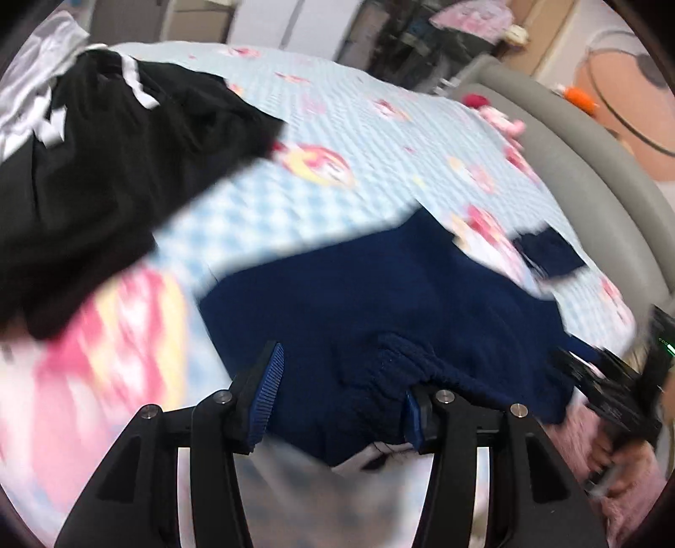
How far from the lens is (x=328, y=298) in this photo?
168 mm

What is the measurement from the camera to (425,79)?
1609 millimetres

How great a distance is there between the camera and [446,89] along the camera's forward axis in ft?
3.89

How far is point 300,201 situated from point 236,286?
0.11 metres

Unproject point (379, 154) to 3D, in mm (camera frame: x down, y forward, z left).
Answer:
(-218, 411, -84)

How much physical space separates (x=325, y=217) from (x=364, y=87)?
0.81m

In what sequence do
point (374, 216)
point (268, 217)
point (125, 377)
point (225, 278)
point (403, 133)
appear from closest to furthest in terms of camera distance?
1. point (125, 377)
2. point (225, 278)
3. point (268, 217)
4. point (374, 216)
5. point (403, 133)

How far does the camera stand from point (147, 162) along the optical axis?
5.59 inches

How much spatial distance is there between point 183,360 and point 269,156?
0.22 meters

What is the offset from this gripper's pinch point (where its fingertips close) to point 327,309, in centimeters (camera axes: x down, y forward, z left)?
(-1.7, 3.1, 0.2)

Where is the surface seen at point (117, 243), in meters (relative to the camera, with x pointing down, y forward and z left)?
(-0.021, 0.113, 0.124)

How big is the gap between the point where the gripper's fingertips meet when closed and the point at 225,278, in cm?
7.5

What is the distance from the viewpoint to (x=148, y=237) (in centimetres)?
13.0

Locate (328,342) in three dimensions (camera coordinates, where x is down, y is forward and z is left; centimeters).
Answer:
(3.6, 14.7, 0.1)

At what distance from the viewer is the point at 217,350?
0.12m

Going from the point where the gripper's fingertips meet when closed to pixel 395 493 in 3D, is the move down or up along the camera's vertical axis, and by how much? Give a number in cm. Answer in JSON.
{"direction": "down", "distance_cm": 9.8}

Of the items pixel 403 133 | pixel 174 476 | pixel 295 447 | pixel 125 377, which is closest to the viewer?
pixel 174 476

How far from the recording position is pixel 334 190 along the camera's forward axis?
0.852 ft

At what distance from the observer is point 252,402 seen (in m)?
0.07

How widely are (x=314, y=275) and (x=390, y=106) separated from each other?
85.0 cm

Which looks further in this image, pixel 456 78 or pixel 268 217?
pixel 456 78

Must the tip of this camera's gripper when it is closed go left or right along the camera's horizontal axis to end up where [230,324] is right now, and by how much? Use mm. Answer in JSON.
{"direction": "left", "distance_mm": 54}

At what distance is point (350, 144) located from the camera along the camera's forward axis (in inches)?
14.59

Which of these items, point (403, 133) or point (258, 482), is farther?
point (403, 133)

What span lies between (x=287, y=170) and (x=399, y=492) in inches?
11.25

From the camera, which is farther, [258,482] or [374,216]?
[374,216]

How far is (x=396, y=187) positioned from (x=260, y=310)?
0.29 metres
